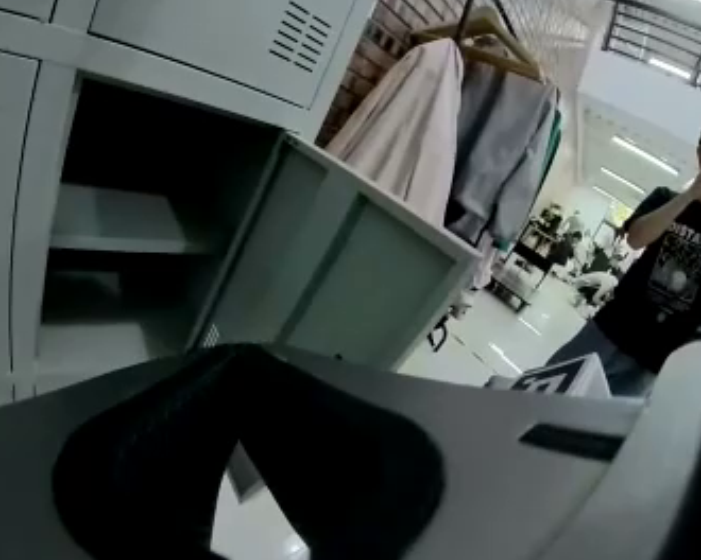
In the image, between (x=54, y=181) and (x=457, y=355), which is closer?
(x=54, y=181)

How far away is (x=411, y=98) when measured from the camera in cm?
73.7

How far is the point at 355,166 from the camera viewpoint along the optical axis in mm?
765

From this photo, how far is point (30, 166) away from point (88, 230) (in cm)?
15.3

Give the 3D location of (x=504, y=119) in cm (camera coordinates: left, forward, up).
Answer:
(-54.4, 99.9, 48.9)

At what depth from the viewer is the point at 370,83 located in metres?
0.951

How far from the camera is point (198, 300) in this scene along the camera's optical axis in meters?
0.553

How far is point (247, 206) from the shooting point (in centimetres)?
43.3

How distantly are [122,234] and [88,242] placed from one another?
1.97 inches

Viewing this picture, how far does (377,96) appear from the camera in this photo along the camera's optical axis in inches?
29.94

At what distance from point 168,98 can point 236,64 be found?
0.249 feet

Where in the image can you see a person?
[691, 261]

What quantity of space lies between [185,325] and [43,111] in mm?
480

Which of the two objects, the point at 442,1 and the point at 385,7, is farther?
the point at 442,1

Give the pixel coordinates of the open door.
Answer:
(362,261)

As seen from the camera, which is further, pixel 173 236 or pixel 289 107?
pixel 173 236

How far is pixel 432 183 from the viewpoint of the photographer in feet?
2.647

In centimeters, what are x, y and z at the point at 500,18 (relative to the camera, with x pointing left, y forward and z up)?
(-55.1, 82.5, 77.1)

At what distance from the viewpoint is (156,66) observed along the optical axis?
0.191 meters
